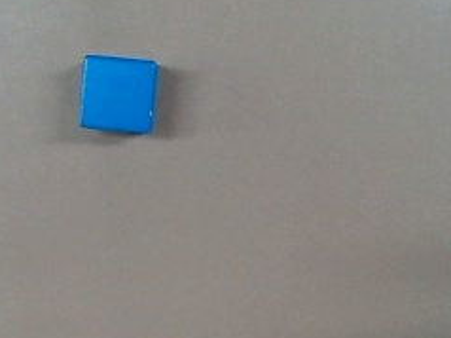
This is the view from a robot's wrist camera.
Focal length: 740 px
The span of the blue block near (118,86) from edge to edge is 0.049 m.
